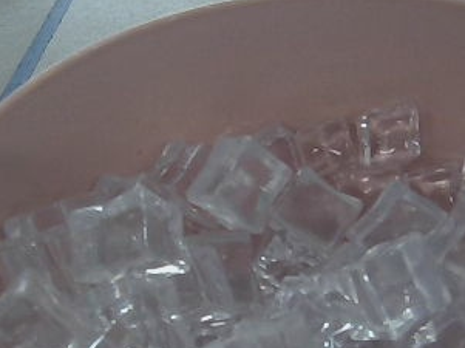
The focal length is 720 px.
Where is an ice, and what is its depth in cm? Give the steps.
Location: (240, 183)
Edge pixels: (205, 162), (273, 203)
Span in the image = sqrt((273 - 205)**2 + (203 - 162)**2) = 79 px
True span ~ 2.6 cm
Distance from the camera = focal length * true span / span in the image = 720 * 2.6 / 79 = 23.7 cm
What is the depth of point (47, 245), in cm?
19.8
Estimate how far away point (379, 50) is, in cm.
24.0
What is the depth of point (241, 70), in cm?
24.1
